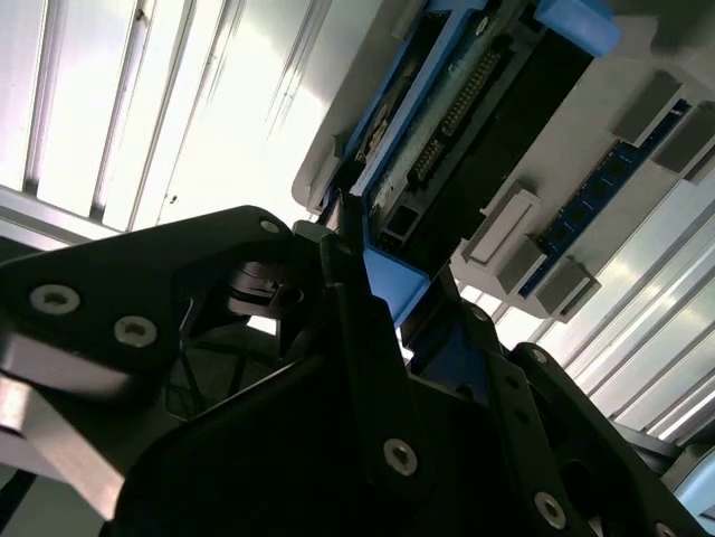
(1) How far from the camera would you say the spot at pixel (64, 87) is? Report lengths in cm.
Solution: ~24.5 cm
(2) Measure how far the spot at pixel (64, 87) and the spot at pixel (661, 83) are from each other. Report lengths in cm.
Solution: ~32.7 cm
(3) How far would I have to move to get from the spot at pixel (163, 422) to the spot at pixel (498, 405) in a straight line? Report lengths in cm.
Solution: ~5.9 cm
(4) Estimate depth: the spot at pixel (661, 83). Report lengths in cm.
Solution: ~23.4 cm
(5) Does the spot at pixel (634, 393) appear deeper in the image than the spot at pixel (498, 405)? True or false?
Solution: True
